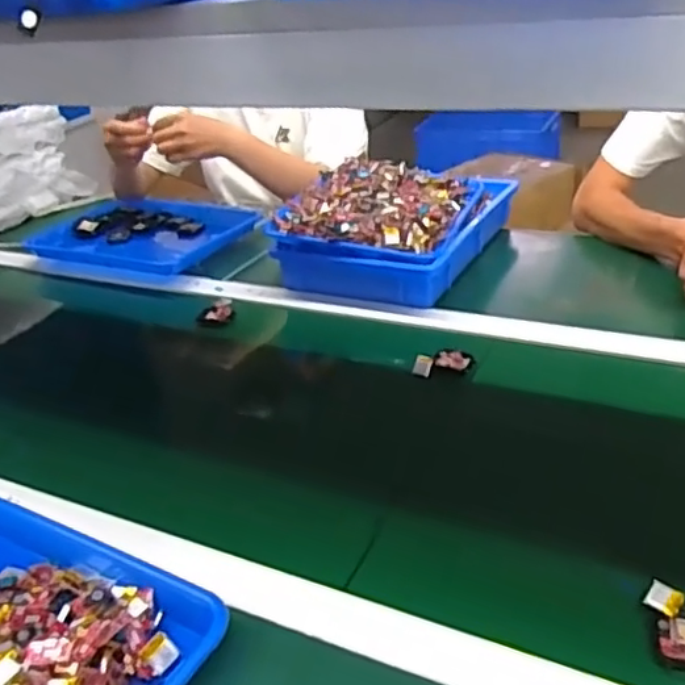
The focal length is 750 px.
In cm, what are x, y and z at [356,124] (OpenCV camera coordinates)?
(2.5, -37.3, 123.5)

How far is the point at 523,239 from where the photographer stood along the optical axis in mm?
1126

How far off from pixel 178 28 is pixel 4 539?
1.664 feet

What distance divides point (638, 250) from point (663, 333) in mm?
151

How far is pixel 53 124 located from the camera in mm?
1346

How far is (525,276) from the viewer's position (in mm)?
1023

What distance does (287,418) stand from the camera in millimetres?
1538

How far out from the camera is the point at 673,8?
290 millimetres

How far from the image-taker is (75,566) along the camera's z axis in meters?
0.595

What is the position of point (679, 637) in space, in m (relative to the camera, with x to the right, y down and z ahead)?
(0.218, 0.187, 0.504)

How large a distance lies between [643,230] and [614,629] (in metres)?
0.597

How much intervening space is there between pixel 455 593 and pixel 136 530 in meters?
0.392

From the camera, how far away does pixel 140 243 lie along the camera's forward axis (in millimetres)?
1214

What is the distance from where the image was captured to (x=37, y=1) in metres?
0.346

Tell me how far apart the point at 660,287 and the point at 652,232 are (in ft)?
0.306

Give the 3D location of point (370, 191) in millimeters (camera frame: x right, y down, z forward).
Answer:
(40, -223, 1063)

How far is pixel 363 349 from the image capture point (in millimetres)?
1041
